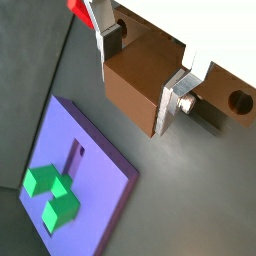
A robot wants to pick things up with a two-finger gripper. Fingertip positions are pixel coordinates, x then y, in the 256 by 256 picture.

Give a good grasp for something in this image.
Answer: [[39, 160], [45, 200]]

